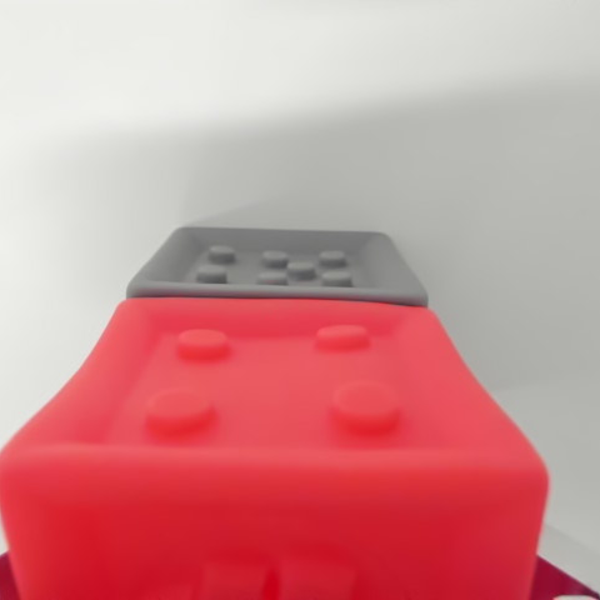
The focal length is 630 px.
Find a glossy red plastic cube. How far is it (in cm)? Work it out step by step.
Location: (238, 449)
Edge pixels: (5, 449), (531, 449)
Size in pixels = 531 - 5 = 526 px
Real size ≈ 5.4 cm
Distance = focal length × real size / size in pixels = 630 × 5.4 / 526 = 6.5 cm
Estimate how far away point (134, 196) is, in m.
0.159
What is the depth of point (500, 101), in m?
0.152
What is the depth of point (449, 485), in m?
0.064
